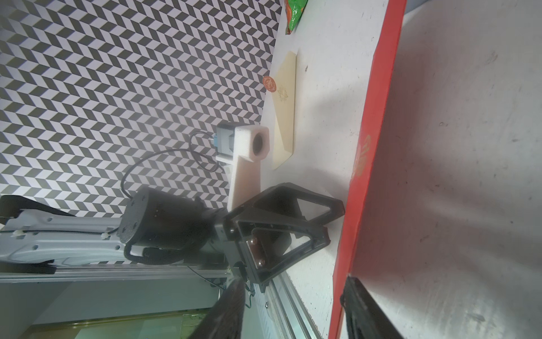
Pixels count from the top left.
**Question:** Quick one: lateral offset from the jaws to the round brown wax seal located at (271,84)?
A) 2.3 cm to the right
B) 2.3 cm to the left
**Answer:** B

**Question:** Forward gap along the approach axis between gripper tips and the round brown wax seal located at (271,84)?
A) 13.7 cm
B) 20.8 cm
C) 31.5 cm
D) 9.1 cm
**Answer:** C

